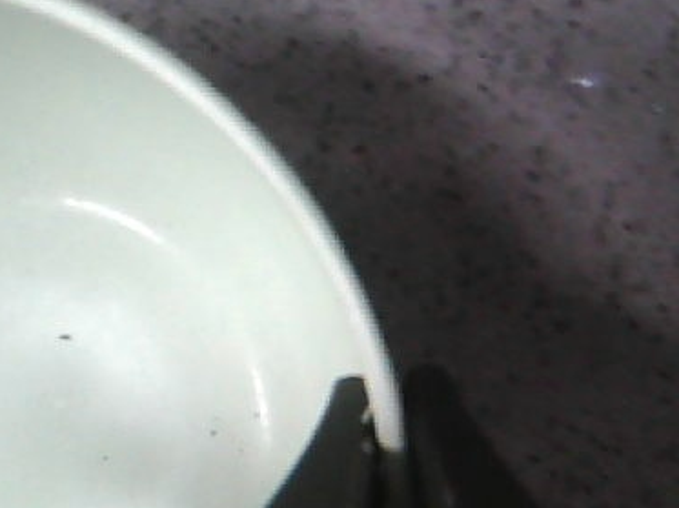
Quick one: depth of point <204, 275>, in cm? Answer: about 14.9 centimetres
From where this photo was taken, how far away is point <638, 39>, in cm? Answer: about 16.7 centimetres
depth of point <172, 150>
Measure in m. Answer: about 0.134 metres
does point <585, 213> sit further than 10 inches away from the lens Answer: no
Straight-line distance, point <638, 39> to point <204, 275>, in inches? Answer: about 3.6 inches
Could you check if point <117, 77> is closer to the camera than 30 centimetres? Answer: yes
